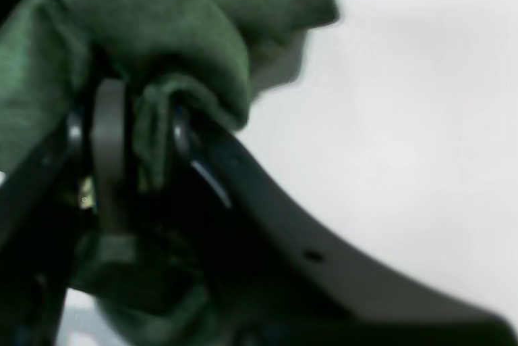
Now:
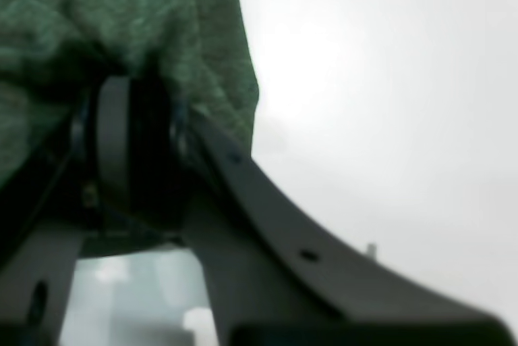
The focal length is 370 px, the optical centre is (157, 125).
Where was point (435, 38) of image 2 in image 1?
[436, 2]
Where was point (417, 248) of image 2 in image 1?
[465, 161]
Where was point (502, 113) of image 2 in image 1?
[507, 46]
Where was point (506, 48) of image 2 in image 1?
[494, 1]
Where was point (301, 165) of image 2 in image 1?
[351, 103]
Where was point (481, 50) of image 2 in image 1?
[475, 5]
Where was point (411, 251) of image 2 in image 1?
[460, 164]
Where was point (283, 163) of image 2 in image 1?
[336, 103]
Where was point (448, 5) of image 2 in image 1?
out of view
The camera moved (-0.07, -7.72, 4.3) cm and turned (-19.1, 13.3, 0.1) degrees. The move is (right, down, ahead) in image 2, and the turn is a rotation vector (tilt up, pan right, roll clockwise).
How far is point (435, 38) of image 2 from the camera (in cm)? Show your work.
Match in image 1: (436, 2)
Lens distortion: small
Without the rotation = (436, 2) rotated by (19.1, -13.3, -0.1) degrees = (353, -127)
Parallax in y = -127 - 38 = -165 px
Pixels from centre = -127 - 125 = -252 px
Depth = (focal length * move down - pixels from centre * move ahead) / parallax = (370 * (-7.72) - (-252) * 4.3) / (-165) = (-2856.4 - (-1083.6)) / (-165) = -1772.8 / (-165) = 10.7 cm
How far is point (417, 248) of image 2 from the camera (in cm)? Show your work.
Match in image 1: (465, 161)
Lens distortion: small
Without the rotation = (465, 161) rotated by (19.1, -13.3, -0.1) degrees = (346, 39)
Parallax in y = 39 - 248 = -209 px
Pixels from centre = 39 - 125 = -86 px
Depth = (focal length * move down - pixels from centre * move ahead) / parallax = (370 * (-7.72) - (-86) * 4.3) / (-209) = (-2856.4 - (-369.8)) / (-209) = -2486.6 / (-209) = 11.9 cm
